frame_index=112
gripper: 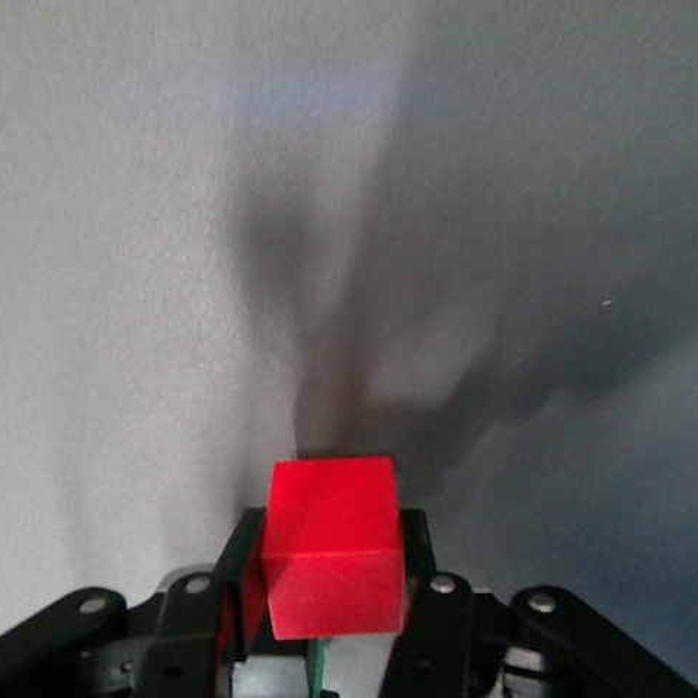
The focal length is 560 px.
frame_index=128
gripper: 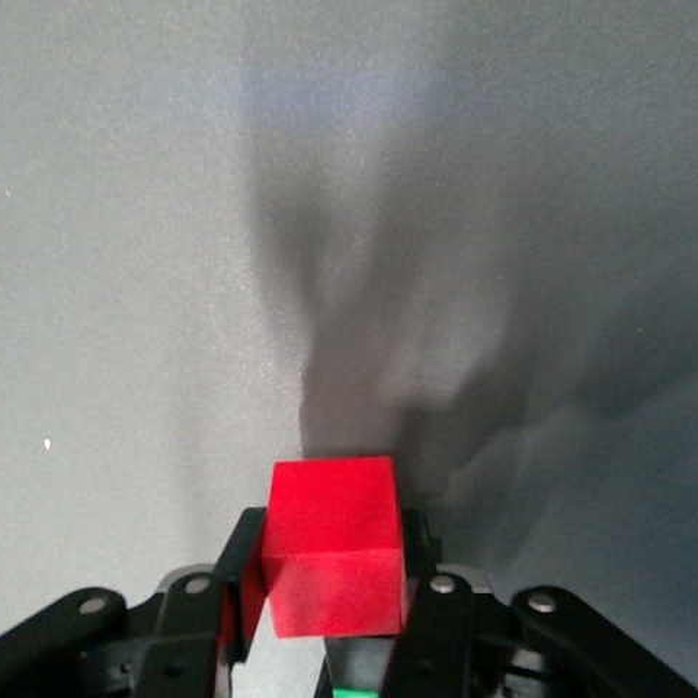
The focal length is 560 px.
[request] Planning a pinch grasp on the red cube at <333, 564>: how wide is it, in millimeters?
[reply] 34
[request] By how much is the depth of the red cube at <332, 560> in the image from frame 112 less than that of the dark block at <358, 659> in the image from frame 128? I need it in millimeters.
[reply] 30
